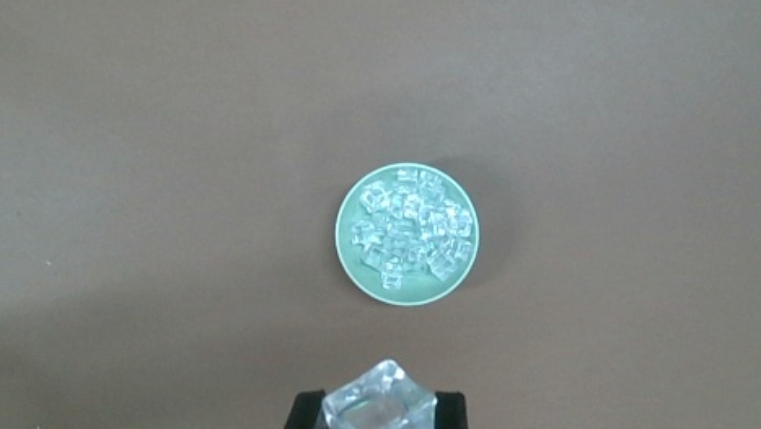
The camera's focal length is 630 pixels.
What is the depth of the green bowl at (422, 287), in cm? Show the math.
True size: about 13.6 cm
Opposite edges: (336, 234), (478, 234)
Size in the image = 478 - 336 = 142 px
Distance from the camera = focal length * true size / size in the image = 630 * 13.6 / 142 = 60.3 cm
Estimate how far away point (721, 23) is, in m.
0.620
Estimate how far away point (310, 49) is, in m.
0.634
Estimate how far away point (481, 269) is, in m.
0.644
